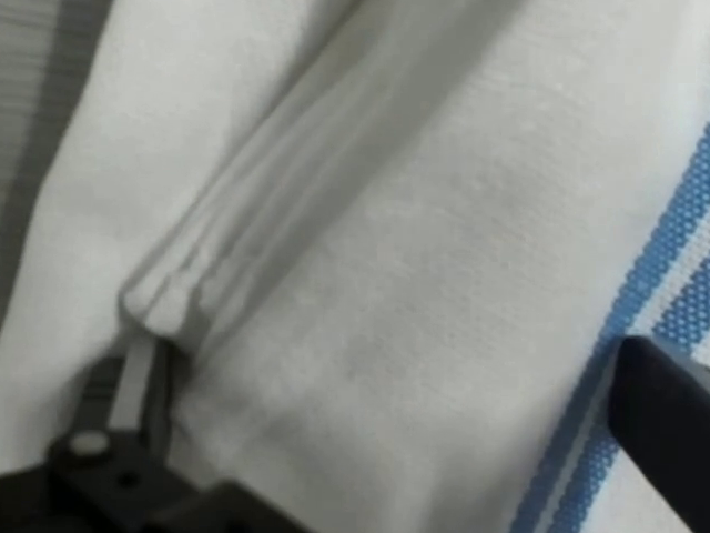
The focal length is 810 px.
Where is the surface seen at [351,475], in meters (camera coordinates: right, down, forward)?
(-0.001, 0.037, 0.146)

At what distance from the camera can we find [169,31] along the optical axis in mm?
137

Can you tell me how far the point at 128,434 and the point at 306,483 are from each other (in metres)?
0.04

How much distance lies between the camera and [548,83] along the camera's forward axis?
140 millimetres

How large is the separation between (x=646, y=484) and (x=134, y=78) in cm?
12.8

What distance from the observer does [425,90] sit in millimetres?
138

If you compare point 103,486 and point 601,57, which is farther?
point 601,57

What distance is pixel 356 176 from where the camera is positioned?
0.459ft

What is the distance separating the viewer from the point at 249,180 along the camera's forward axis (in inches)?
5.71

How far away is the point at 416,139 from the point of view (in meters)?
0.14

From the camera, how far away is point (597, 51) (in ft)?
0.46

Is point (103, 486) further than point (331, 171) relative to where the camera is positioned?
No

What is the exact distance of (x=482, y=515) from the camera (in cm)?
15.4

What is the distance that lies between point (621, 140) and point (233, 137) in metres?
0.07

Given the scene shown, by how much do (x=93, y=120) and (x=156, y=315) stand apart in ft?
0.12

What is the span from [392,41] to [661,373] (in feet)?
0.25

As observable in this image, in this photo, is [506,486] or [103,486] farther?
[506,486]

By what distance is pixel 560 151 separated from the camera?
0.466 feet

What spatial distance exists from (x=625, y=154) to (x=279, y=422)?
2.98 inches

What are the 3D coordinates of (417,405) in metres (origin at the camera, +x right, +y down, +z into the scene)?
(0.011, 0.024, 0.145)

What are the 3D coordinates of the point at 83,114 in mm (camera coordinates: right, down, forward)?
(-46, -26, 135)
